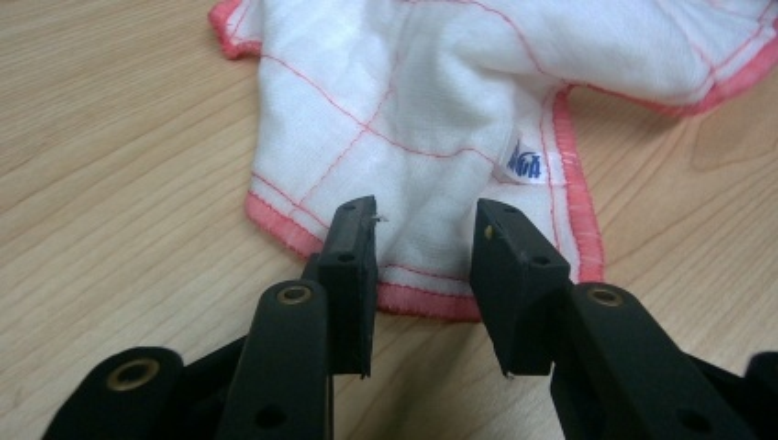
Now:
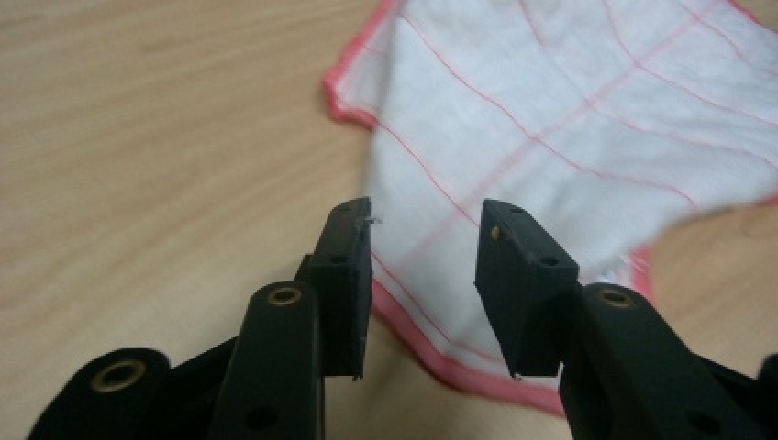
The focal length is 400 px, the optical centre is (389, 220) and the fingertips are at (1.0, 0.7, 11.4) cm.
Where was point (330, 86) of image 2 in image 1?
[221, 20]
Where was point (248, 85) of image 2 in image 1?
[126, 29]
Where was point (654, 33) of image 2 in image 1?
out of view
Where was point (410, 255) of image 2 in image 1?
[318, 182]
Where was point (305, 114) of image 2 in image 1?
[193, 61]
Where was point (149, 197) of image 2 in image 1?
out of view
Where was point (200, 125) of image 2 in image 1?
[66, 80]
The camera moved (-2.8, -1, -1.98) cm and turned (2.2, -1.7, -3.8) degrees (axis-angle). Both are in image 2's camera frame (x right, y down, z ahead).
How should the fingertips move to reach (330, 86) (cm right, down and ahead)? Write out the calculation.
Match in image 1: (221, 20)
Lens distortion: small
With the camera's turn undone = (221, 20) rotated by (-2.2, 1.7, 3.8) degrees = (250, 31)
Parallax in x = 250 - 330 = -80 px
Pixels from centre = 250 - 389 = -139 px
Depth = (focal length × move right - pixels from centre × move ahead) / parallax = (400 × (-2.8) - (-139) × (-1.98)) / (-80) = (-1120 - 275.22) / (-80) = -1395.22 / (-80) = 17.4 cm
Right of the camera = (x - centre x) × depth / focal length = (330 - 389) × 17.4 / 400 = -2.6 cm
Down from the camera = (y - centre y) × depth / focal length = (86 - 220) × 17.4 / 400 = -5.8 cm
From the fingertips = (right, down, depth) - fingertips = (-2.6, -5.8, 17.4) - (1.0, 0.7, 11.4) = (-3.6, -6.5, 6.0) cm
Between the fingers? no
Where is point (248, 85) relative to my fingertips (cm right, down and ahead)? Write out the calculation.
Match in image 1: (126, 29)
Lens distortion: small
With the camera's turn undone = (126, 29) rotated by (-2.2, 1.7, 3.8) degrees = (159, 35)
Parallax in x = 159 - 248 = -89 px
Pixels from centre = 159 - 389 = -230 px
Depth = (focal length × move right - pixels from centre × move ahead) / parallax = (400 × (-2.8) - (-230) × (-1.98)) / (-89) = (-1120 - 455.4) / (-89) = -1575.4 / (-89) = 17.7 cm
Right of the camera = (x - centre x) × depth / focal length = (248 - 389) × 17.7 / 400 = -6.2 cm
Down from the camera = (y - centre y) × depth / focal length = (85 - 220) × 17.7 / 400 = -6.0 cm
From the fingertips = (right, down, depth) - fingertips = (-6.2, -6.0, 17.7) - (1.0, 0.7, 11.4) = (-7.2, -6.7, 6.3) cm
Between the fingers? no
